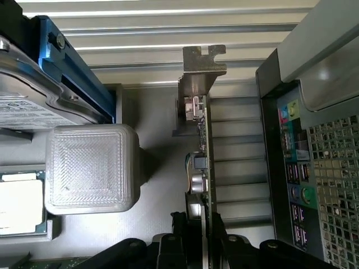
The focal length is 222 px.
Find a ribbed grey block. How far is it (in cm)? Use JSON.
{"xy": [90, 168], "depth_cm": 6.9}
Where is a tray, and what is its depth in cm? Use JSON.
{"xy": [157, 185], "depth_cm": 20.7}
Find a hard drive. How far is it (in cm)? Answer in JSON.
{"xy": [28, 107], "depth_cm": 12.4}
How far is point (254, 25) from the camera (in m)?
0.237
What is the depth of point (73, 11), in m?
0.232
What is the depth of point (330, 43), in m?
0.120
